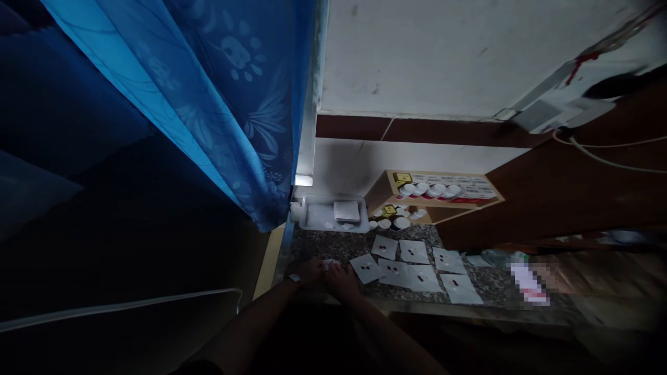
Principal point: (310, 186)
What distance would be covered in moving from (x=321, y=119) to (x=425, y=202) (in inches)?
17.98

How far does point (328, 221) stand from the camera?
703 mm

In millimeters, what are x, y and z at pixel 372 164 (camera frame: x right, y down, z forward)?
(190, -89, 506)

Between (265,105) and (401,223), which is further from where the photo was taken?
(401,223)

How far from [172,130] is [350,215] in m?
0.649

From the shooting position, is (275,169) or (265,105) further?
(275,169)

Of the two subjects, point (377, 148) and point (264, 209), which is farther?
point (264, 209)

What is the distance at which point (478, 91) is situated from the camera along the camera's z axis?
1.003 feet

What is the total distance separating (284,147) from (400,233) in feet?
2.118

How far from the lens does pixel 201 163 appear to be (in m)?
0.451

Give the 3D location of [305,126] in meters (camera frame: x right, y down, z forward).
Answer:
(-0.014, -0.224, 0.464)

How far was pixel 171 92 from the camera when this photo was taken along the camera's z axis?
0.237 m

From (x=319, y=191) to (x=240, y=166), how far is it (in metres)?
0.355

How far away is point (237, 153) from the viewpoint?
396 millimetres

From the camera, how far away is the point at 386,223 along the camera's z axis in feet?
2.056

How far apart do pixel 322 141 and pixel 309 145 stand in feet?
0.329

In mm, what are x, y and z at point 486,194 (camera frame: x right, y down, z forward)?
(496, 31, 463)

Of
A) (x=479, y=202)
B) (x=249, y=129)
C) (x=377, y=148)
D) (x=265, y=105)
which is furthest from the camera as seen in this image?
(x=479, y=202)

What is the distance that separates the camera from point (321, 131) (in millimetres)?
391

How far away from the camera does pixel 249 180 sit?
1.629ft

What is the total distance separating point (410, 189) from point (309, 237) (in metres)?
0.432

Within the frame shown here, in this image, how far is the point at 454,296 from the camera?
1.748 feet

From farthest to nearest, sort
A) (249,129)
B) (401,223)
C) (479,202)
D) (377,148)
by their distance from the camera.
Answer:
(401,223) > (479,202) > (377,148) > (249,129)
